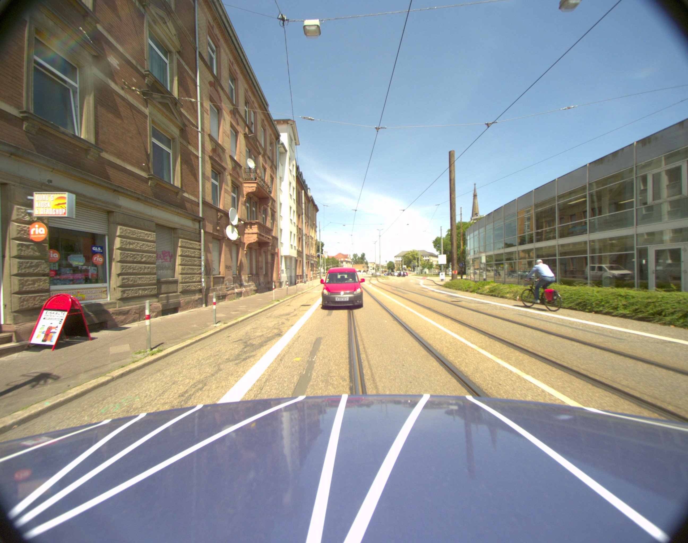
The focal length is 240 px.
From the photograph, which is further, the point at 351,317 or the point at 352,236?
the point at 352,236

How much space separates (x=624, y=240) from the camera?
1221cm

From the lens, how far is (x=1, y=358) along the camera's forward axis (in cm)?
443

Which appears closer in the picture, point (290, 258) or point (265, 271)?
point (265, 271)

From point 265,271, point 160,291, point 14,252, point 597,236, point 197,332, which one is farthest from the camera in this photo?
point 265,271

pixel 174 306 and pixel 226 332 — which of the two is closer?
pixel 226 332

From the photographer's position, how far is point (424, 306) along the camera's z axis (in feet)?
35.7

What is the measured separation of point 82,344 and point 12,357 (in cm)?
121

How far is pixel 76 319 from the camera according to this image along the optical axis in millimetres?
5246

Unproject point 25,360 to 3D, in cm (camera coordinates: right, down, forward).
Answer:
(-625, 169, 472)

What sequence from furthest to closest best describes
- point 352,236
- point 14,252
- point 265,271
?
point 352,236 > point 265,271 > point 14,252

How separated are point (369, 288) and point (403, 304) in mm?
11266

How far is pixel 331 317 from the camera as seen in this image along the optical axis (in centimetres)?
903

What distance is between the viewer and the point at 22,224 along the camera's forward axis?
493cm

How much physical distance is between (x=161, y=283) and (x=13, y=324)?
4119mm

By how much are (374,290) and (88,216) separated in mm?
16645

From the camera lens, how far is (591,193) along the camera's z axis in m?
13.2

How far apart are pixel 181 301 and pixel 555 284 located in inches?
535

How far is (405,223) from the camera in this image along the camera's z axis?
4210 cm

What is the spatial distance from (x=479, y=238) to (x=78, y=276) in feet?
101

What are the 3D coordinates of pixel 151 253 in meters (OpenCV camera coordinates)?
(-6.53, -0.71, 8.12)

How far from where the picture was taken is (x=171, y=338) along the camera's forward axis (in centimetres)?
632

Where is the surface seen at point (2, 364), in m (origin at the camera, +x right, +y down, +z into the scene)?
(-6.29, 1.67, 4.43)
